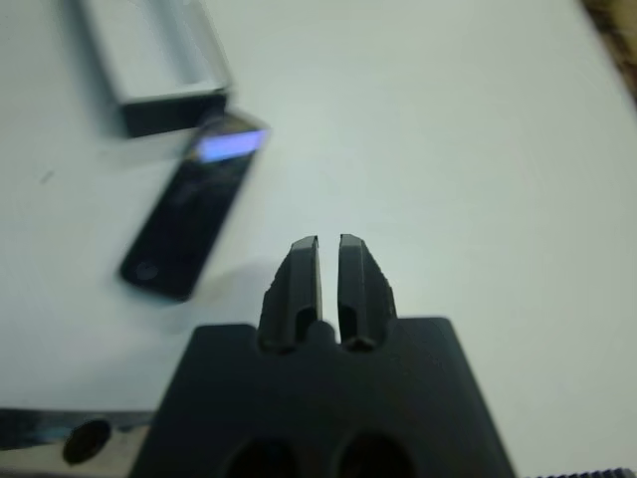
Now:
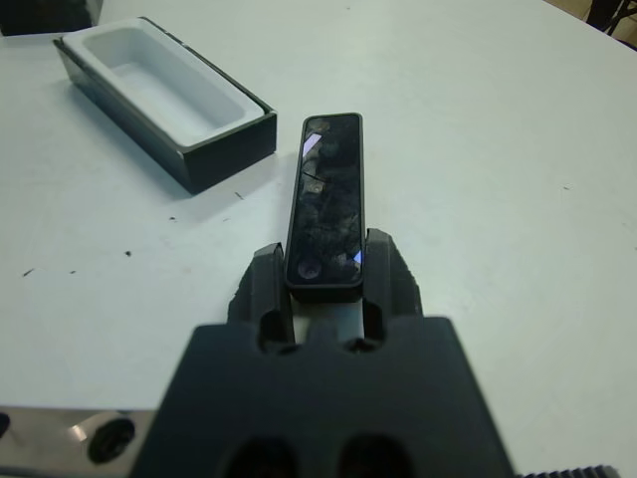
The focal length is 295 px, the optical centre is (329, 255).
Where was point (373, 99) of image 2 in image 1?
[349, 99]
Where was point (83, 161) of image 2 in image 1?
[43, 71]
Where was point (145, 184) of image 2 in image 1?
[91, 113]
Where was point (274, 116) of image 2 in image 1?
[227, 93]
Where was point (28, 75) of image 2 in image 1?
out of view
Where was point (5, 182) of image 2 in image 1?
out of view
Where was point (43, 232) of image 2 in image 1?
out of view
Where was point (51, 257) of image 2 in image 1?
out of view
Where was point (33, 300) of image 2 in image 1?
out of view
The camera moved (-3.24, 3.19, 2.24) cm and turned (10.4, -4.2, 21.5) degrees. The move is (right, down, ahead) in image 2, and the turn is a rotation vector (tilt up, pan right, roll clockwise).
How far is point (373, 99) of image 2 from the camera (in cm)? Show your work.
Match in image 1: (349, 99)
Lens distortion: small
With the camera's turn undone = (349, 99) rotated by (-10.4, 4.2, -21.5) degrees = (323, 160)
Shift in y = 160 - 99 = 61 px
Pixels from centre = 160 - 255 = -95 px
Depth = (focal length × move down - pixels from centre × move ahead) / shift = (295 × 3.19 - (-95) × 2.24) / 61 = (941.05 - (-212.8)) / 61 = 1153.85 / 61 = 18.9 cm
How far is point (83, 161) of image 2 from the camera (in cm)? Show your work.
Match in image 1: (43, 71)
Lens distortion: too large to triangulate
Depth ≈ 12.2 cm
